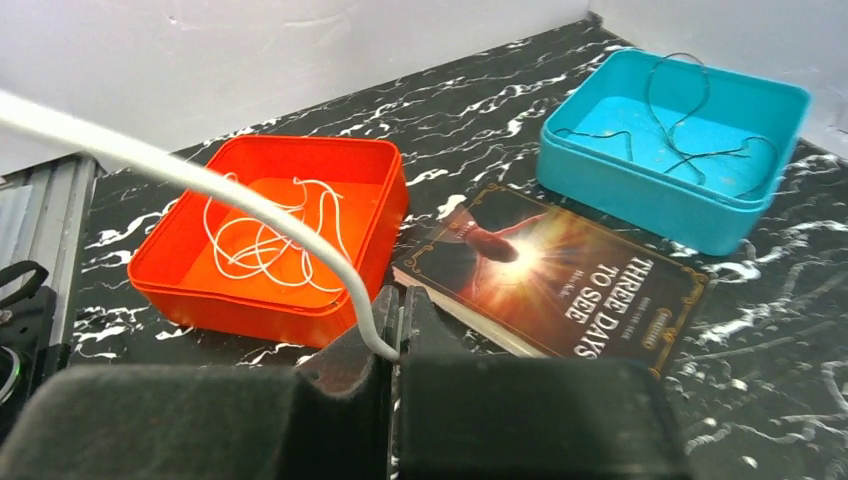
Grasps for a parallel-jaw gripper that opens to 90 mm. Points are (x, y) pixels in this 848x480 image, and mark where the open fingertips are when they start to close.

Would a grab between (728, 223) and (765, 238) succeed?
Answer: No

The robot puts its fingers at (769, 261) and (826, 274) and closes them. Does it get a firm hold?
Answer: No

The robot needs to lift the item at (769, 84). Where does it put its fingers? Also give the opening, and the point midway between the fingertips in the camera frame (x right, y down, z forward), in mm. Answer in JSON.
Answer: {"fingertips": [[755, 167], [790, 178]], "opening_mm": 26, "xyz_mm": [298, -62, 367]}

